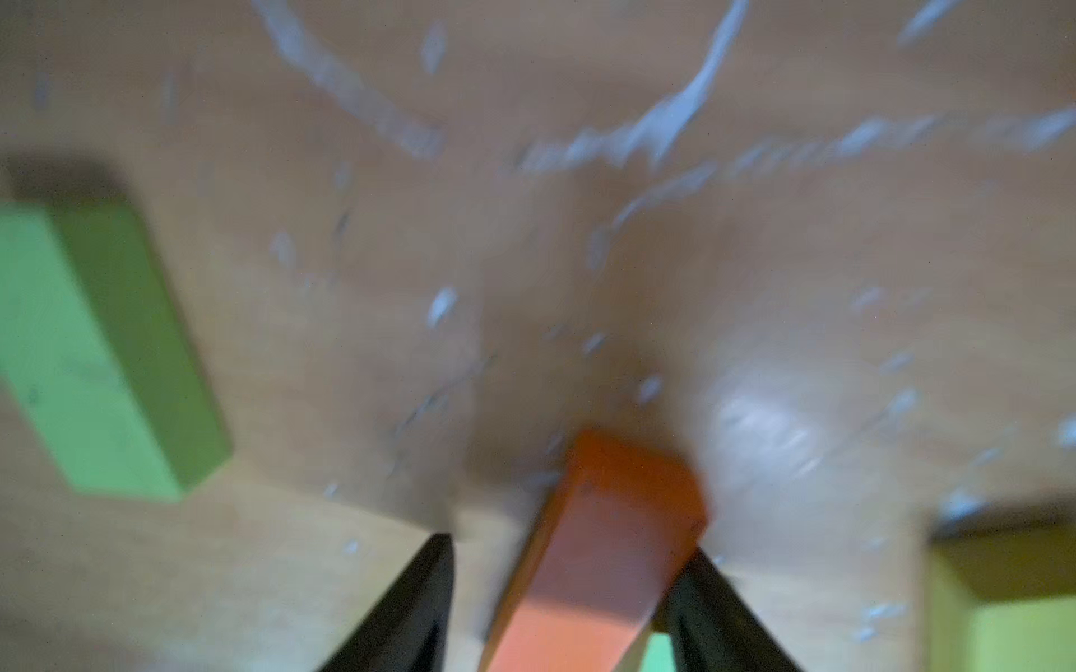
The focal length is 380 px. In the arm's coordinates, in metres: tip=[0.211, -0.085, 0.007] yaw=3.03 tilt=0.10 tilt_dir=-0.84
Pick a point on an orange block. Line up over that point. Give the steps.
Orange block: pixel (606, 553)
Going straight down, the gripper lands at: (550, 553)
Offset right in the image ≈ 0.013 m
Offset up in the image ≈ 0.013 m
Image right, in the arm's axes = (cos(yaw), sin(yaw)) = (cos(3.03), sin(3.03)) = (-0.994, 0.111)
Image up, in the arm's axes = (-sin(yaw), cos(yaw)) = (-0.111, -0.994)
Move = offset right × image right + offset up × image up = 0.013 × (-0.994, 0.111) + 0.013 × (-0.111, -0.994) = (-0.014, -0.011) m
Goal = tip + move = (0.211, -0.085) + (-0.014, -0.011) = (0.197, -0.096) m
Length of the move = √((-0.014)² + (-0.011)²) = 0.018 m
Lined up already (within 0.02 m)? 0.018 < 0.02, so yes
